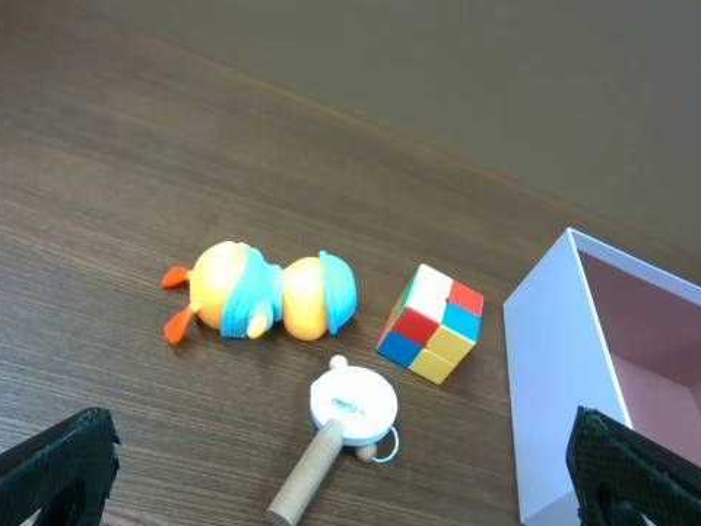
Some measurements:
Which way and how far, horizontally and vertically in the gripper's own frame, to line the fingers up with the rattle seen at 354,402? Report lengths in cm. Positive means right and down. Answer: (+1, +12)
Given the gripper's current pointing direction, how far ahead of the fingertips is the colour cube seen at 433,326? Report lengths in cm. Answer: 18
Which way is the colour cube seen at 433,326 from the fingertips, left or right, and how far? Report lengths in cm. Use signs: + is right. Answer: +6
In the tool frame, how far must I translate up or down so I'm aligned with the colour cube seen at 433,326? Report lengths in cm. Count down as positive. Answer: +9
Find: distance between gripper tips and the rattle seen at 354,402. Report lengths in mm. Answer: 181
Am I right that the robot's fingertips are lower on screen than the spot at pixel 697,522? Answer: no
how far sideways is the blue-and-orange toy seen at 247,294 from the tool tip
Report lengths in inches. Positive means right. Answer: -2
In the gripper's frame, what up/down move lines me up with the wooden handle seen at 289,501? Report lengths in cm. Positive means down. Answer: +12
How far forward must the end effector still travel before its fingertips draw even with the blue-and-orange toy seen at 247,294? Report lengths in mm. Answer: 164
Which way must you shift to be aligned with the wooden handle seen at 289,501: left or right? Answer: left
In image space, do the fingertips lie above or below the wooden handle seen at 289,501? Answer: above
